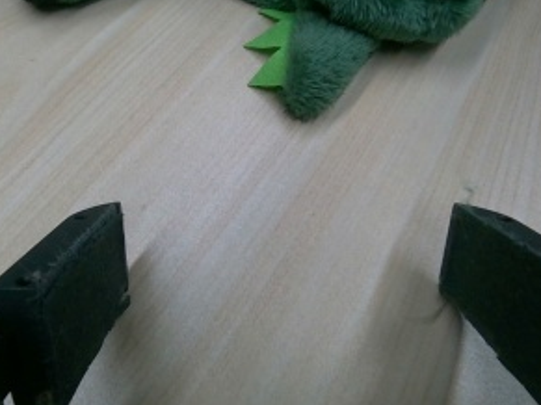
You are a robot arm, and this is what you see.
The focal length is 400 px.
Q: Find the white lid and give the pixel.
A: not in this picture
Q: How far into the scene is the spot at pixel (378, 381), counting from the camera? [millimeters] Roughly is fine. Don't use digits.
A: ninety-four millimetres
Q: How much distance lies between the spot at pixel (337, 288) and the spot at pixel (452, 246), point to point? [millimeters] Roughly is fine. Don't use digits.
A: thirty millimetres
